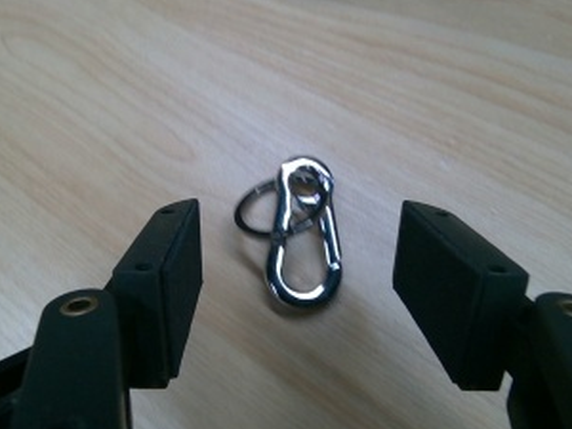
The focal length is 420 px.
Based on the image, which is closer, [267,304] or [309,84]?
[267,304]

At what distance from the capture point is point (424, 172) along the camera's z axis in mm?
143

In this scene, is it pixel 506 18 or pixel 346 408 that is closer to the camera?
pixel 346 408

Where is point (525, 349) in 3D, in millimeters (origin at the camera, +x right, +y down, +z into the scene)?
(39, 22, 70)

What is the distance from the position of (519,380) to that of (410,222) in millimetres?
37

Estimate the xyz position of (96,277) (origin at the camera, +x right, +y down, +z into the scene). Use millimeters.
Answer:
(-59, 20, 126)

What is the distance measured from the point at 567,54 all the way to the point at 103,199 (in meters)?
0.18

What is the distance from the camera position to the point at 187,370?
116 mm

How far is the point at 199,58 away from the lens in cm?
16.2

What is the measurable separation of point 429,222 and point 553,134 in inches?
3.67

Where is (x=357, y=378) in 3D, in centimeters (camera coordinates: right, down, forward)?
(2.0, 4.6, 11.6)

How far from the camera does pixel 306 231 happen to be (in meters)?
0.13

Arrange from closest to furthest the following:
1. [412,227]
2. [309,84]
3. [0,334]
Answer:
[412,227], [0,334], [309,84]

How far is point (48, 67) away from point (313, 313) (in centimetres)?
13.9

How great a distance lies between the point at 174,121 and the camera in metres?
0.15

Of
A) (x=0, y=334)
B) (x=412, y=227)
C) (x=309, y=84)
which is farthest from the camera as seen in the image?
(x=309, y=84)

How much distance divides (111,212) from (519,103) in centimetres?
15.0

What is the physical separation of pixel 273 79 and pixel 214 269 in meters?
0.08

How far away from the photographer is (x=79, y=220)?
0.13 metres

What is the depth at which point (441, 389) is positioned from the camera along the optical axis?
116 millimetres

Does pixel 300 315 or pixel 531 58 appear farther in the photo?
pixel 531 58

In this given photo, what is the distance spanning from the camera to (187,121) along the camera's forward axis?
0.15 m

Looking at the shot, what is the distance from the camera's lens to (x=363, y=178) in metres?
0.14
